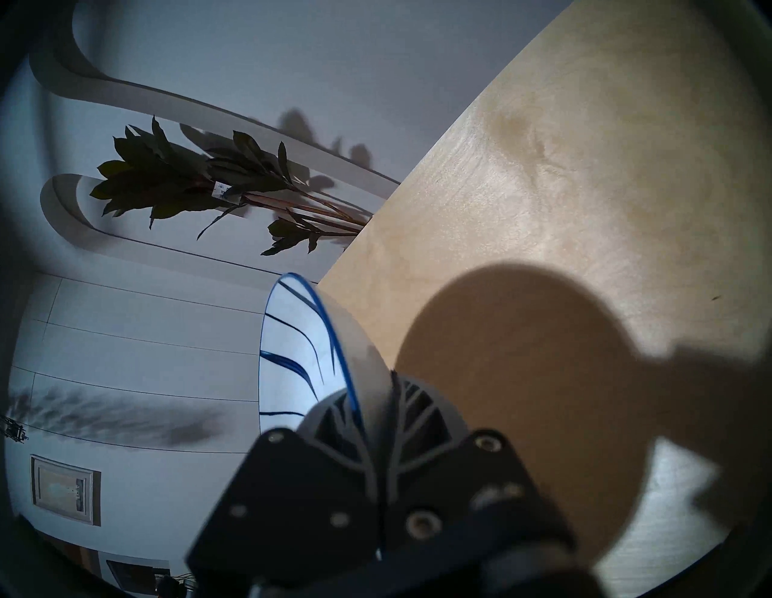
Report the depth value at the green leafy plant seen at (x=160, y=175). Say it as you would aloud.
Forty-three inches
